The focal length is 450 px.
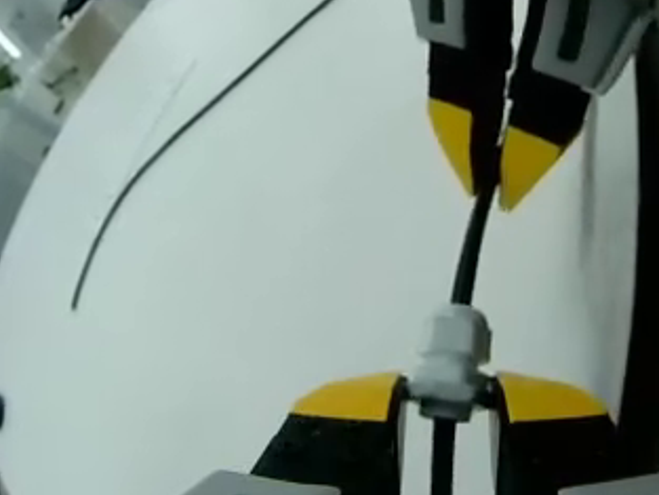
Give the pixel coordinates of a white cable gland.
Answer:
[453,367]

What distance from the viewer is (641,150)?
0.204 metres

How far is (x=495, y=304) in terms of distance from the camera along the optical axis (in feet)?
0.730

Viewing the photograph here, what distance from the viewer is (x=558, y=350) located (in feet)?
0.635

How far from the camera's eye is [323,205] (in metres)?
0.325

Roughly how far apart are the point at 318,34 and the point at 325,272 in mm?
281

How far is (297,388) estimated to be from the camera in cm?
27.4

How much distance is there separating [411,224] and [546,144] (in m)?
0.151

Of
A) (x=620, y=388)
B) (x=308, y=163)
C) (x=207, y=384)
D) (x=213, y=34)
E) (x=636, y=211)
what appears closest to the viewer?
(x=620, y=388)

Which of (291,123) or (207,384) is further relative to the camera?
(291,123)

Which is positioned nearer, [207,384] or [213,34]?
[207,384]

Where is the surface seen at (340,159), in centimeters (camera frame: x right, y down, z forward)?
(0.7, -6.7, 33.5)

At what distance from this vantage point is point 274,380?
286 mm

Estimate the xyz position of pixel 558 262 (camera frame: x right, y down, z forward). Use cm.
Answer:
(11.8, 1.0, 21.1)

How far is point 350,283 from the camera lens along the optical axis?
0.283 metres

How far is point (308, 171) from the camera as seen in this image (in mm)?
349

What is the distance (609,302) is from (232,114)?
0.402 metres

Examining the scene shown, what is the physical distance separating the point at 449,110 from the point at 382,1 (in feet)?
1.098

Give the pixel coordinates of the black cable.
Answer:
(478, 236)
